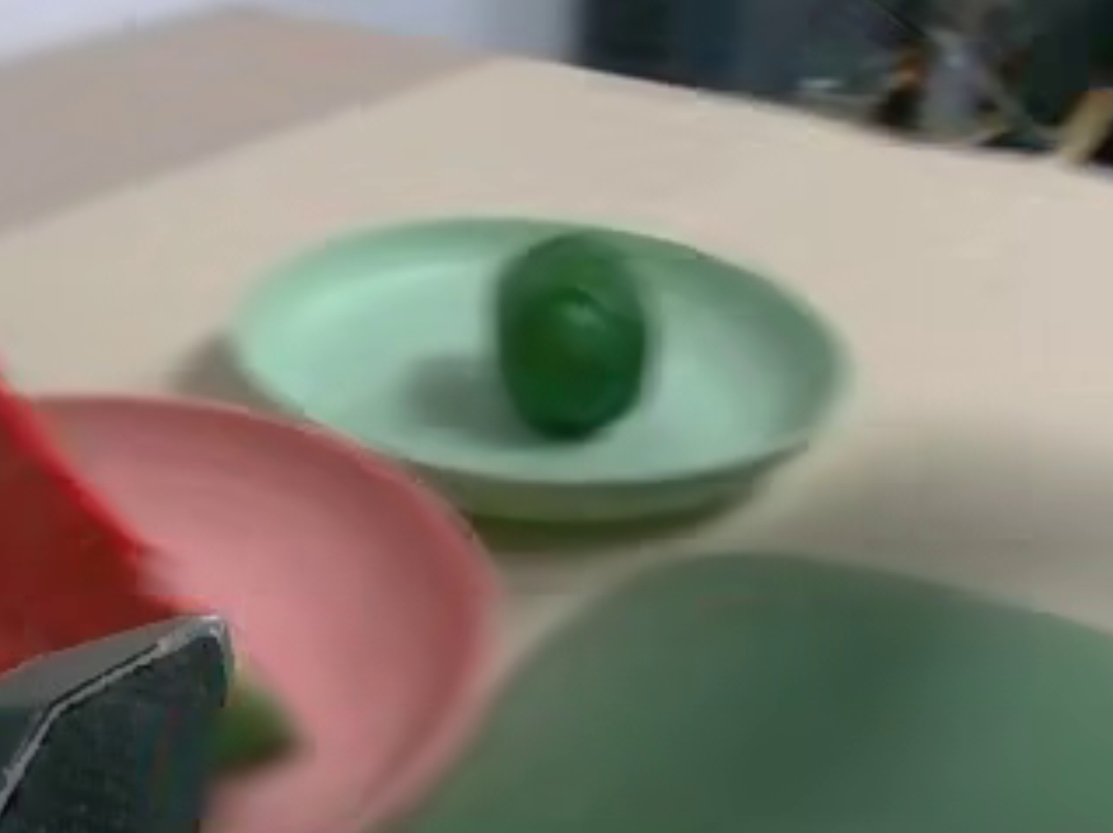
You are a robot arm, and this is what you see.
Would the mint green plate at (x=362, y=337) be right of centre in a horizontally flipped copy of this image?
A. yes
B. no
A.
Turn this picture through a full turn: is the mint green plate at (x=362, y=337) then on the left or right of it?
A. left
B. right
A.
